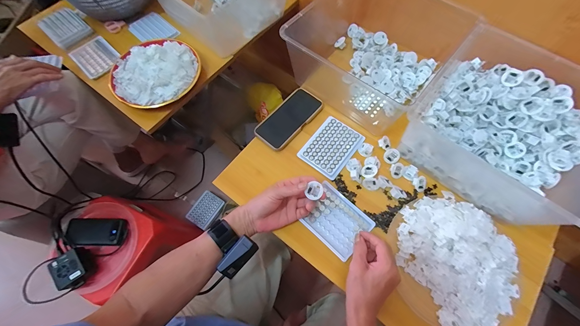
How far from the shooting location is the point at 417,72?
0.582 m

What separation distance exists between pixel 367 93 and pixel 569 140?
1.179ft

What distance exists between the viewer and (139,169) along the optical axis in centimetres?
95.1

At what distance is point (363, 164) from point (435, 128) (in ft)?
0.510

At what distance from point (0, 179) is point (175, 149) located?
1.593 ft

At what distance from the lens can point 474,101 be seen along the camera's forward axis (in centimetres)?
48.7

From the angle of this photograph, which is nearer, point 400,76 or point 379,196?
point 379,196

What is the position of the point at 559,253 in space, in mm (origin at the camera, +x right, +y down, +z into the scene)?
(902, 303, 823)

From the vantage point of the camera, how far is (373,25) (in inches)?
24.80

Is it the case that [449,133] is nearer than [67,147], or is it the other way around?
[449,133]

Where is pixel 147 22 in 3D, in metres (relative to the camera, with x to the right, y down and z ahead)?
(-0.374, -0.369, 0.647)

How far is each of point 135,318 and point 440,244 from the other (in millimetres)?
485

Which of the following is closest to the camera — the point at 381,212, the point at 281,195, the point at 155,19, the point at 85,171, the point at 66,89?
the point at 281,195

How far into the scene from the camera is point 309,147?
1.737 feet

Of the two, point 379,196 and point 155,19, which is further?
point 155,19

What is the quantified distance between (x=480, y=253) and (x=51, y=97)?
920mm

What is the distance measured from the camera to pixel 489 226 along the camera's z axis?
426 millimetres

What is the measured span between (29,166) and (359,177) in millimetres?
719

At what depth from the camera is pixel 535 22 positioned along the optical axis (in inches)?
17.71

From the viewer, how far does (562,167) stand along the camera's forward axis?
0.433 m

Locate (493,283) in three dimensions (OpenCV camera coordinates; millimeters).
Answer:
(334, 197, 404)

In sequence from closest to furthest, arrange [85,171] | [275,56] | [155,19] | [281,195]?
[281,195], [155,19], [85,171], [275,56]

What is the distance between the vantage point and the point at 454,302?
1.339ft
